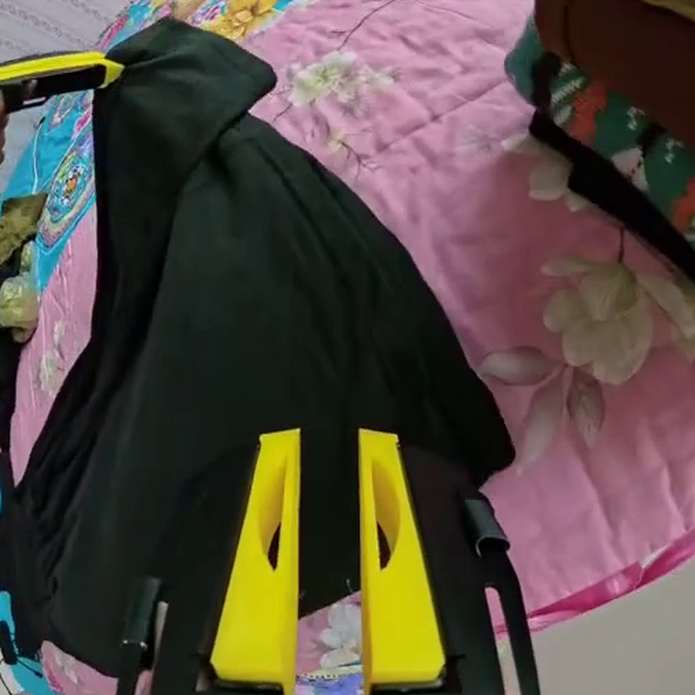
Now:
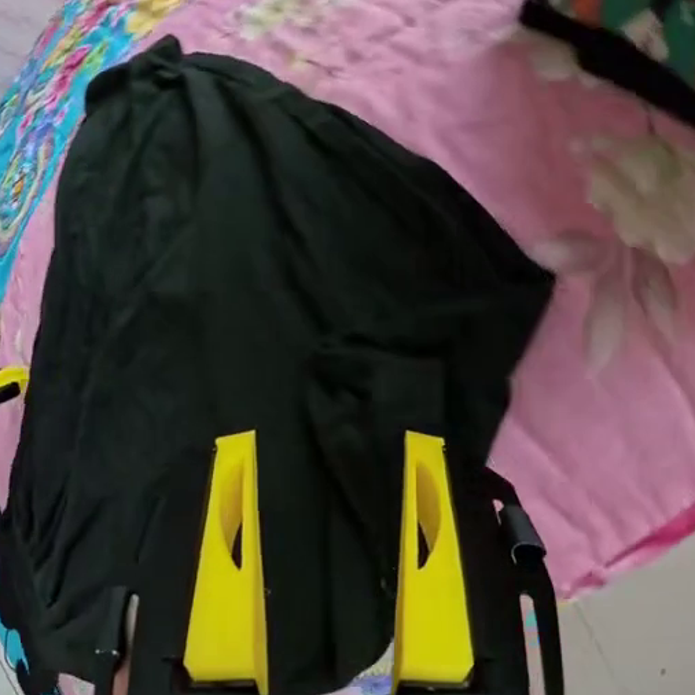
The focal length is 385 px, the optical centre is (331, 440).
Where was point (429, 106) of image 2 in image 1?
[432, 211]
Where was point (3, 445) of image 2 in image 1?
[27, 423]
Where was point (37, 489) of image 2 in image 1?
[57, 470]
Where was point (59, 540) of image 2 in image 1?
[69, 520]
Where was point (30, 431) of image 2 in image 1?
[57, 415]
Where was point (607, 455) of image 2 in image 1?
[522, 533]
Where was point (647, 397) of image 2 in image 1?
[563, 492]
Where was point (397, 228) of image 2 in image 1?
[386, 322]
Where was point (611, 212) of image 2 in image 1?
[562, 333]
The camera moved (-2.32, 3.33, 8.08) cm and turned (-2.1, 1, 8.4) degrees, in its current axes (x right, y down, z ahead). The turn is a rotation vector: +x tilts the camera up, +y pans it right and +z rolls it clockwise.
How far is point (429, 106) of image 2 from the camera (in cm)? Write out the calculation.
Same point in image 1: (432, 211)
Lens distortion: too large to triangulate
Depth ≈ 24.8 cm
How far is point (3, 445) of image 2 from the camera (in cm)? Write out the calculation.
Same point in image 1: (27, 423)
Lens distortion: too large to triangulate
Depth ≈ 77.8 cm
